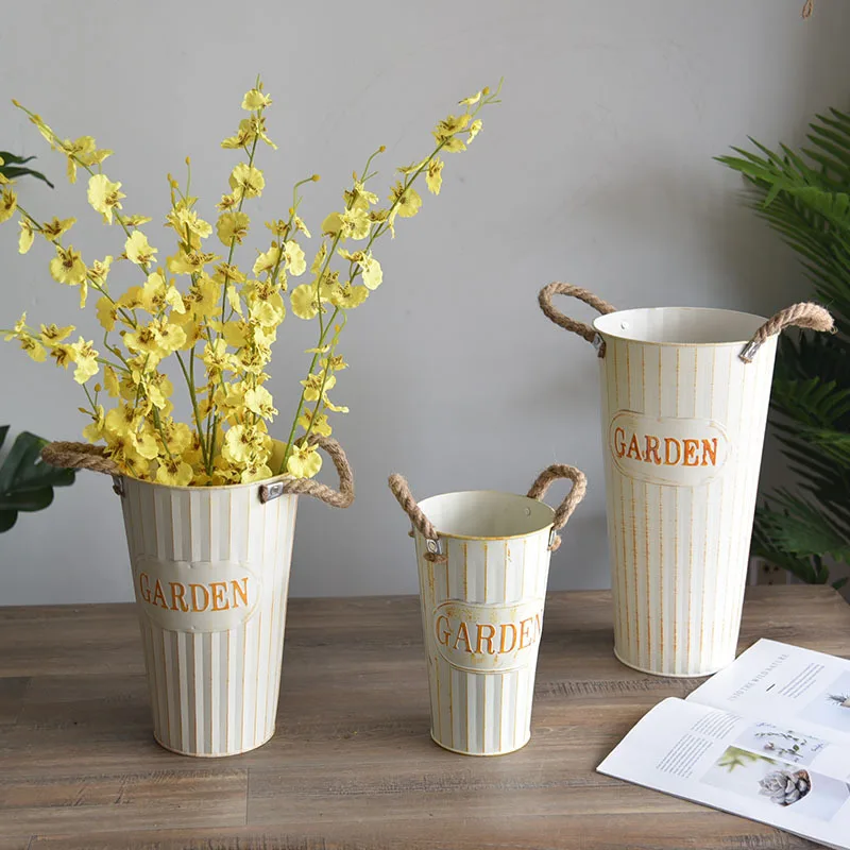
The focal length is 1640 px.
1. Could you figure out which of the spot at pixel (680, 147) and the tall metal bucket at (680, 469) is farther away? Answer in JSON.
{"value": "spot at pixel (680, 147)"}
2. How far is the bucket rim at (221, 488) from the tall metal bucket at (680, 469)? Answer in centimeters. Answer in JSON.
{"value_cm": 49.8}
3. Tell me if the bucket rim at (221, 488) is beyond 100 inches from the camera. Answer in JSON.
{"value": false}
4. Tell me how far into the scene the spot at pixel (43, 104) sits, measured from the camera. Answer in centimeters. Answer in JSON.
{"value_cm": 204.7}
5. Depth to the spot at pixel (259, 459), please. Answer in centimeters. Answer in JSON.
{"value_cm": 157.0}
